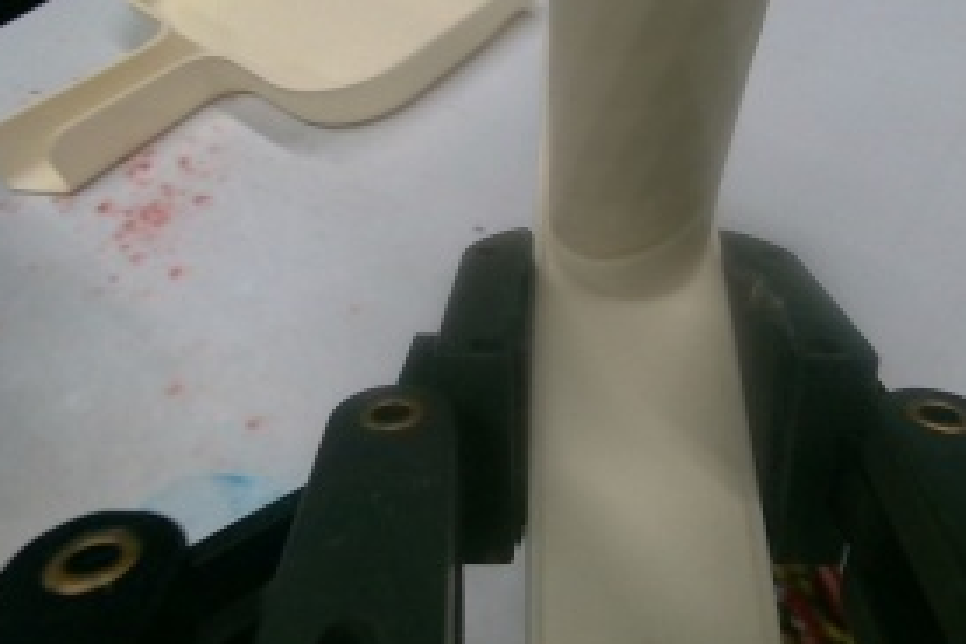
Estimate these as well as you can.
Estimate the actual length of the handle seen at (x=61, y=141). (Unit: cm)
My estimate is 8.5 centimetres.
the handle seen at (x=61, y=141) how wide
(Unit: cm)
Around 3.2 centimetres across.
